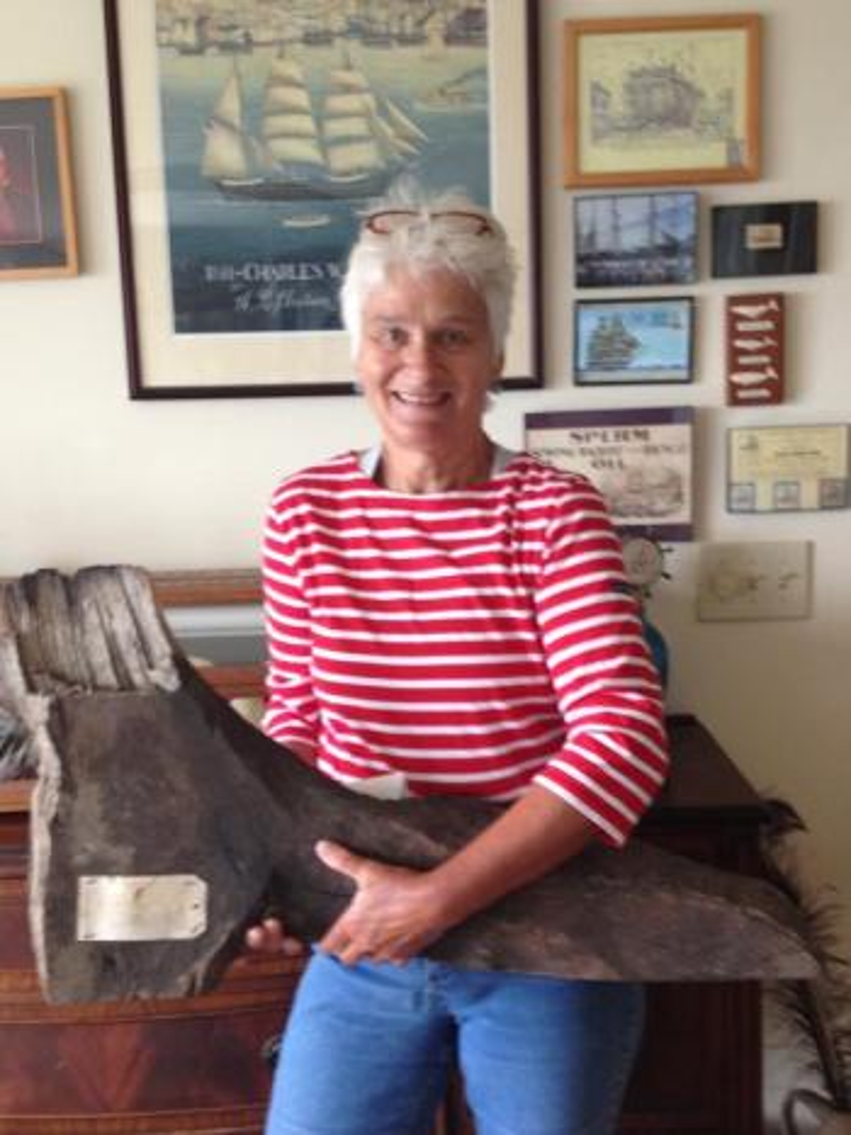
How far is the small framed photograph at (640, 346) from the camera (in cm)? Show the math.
Edges: (572, 341), (694, 341)
Real span ~ 17.9 cm
Span in the image = 694 - 572 = 122 px
Focal length ~ 1150 px
Distance from the camera = focal length * real span / span in the image = 1150 * 17.9 / 122 = 168.7 cm
